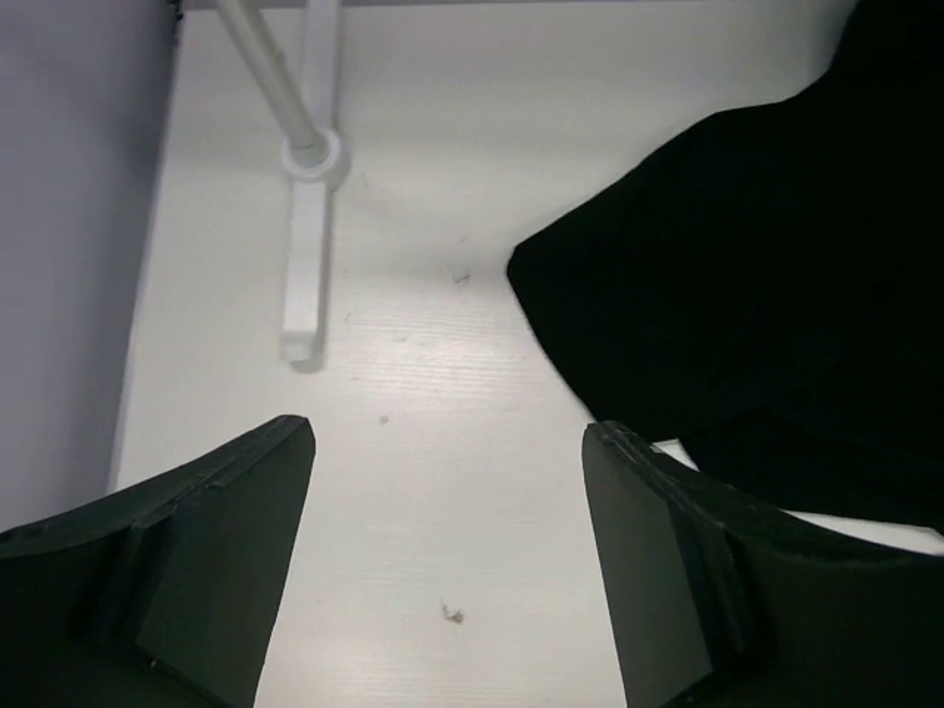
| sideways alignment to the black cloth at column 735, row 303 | Right by 21.6 centimeters. |
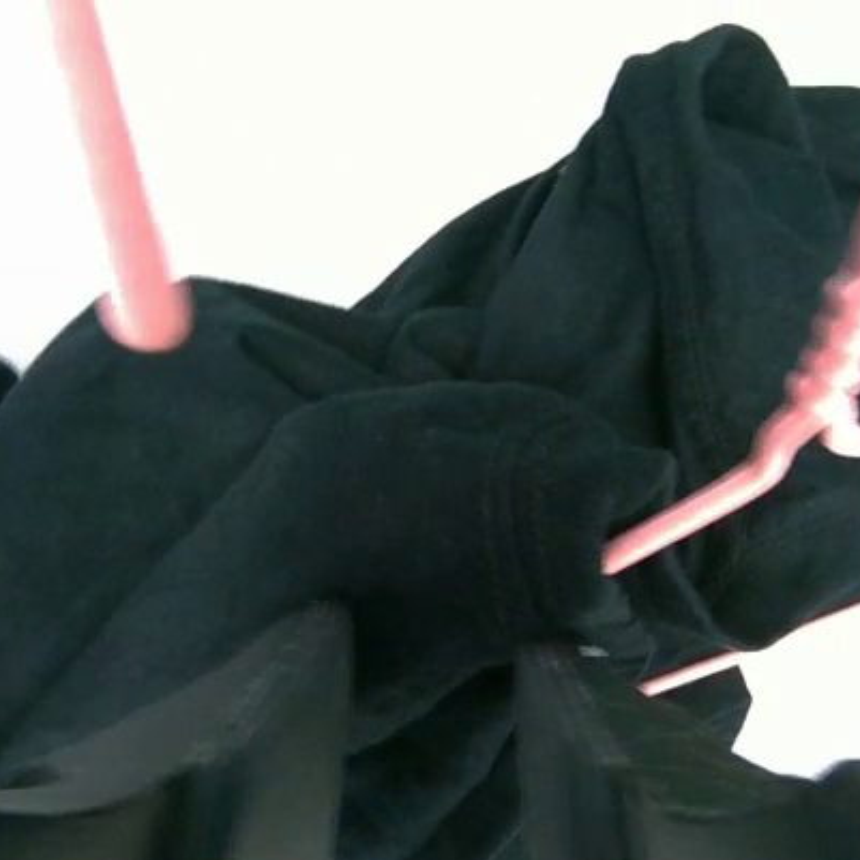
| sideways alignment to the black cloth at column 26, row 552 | Left by 8.1 centimeters. |
